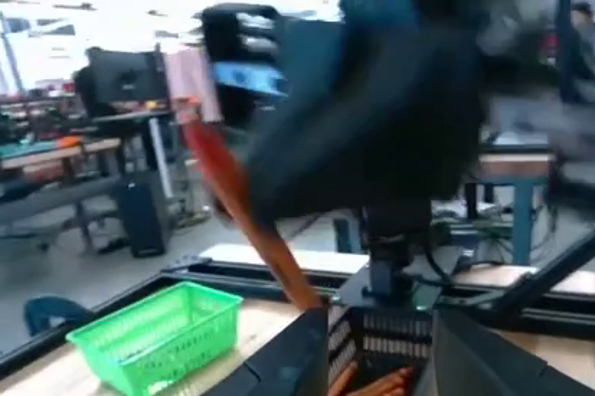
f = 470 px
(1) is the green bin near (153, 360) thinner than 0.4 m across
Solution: Yep
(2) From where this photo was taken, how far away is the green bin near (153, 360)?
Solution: Roughly 44.6 cm
